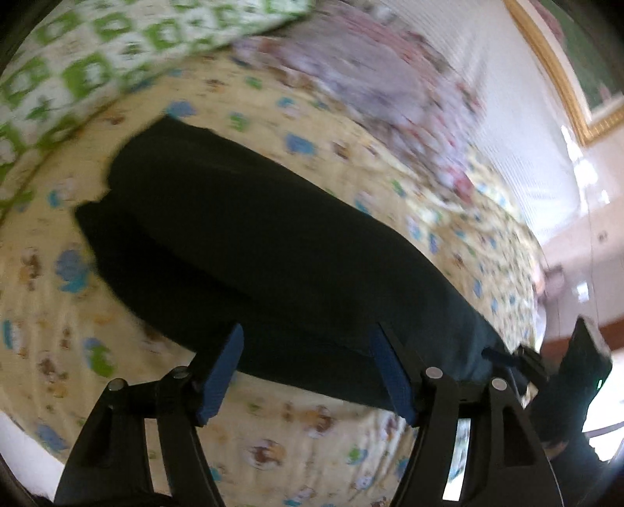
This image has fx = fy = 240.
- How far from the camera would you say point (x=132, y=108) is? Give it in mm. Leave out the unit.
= 149
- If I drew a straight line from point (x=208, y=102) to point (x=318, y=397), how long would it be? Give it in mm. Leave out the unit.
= 288
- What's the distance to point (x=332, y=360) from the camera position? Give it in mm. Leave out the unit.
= 159
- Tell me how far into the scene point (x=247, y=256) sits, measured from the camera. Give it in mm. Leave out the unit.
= 133
